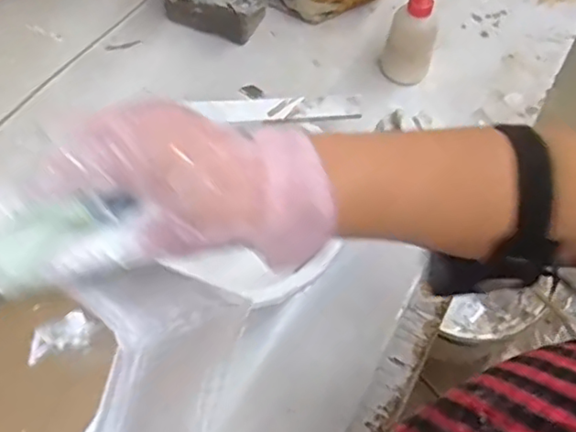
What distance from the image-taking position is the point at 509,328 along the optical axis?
1.05 meters

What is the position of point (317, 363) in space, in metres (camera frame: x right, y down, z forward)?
(0.030, 0.144, 0.619)

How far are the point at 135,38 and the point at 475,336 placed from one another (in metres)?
0.71

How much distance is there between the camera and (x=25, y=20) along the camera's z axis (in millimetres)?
826

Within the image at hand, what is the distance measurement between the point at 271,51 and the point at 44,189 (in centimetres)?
60.8

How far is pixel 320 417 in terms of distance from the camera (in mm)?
604

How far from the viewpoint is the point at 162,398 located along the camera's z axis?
0.949ft

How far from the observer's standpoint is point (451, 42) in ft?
2.66

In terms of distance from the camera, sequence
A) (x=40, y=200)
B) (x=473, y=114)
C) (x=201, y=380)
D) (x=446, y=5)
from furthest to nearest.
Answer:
1. (x=446, y=5)
2. (x=473, y=114)
3. (x=201, y=380)
4. (x=40, y=200)

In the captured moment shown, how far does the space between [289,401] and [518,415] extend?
1.222 ft

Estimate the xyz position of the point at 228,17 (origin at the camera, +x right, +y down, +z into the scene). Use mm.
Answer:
(-76, -256, 777)

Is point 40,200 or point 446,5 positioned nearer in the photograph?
point 40,200

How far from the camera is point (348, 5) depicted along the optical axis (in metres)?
0.83

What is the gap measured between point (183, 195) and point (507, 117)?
0.60m

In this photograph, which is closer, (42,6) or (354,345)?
(354,345)

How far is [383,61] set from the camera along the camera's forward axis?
0.79 metres

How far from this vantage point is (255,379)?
2.005ft

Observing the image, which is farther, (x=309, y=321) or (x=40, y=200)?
(x=309, y=321)

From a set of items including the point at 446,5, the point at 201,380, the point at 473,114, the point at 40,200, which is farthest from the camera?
the point at 446,5

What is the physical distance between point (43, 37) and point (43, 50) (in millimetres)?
27

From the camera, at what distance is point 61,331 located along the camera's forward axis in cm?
28.8

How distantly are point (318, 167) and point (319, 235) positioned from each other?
0.03m

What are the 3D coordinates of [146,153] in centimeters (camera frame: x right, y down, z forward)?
(-6.0, -2.7, 26.3)
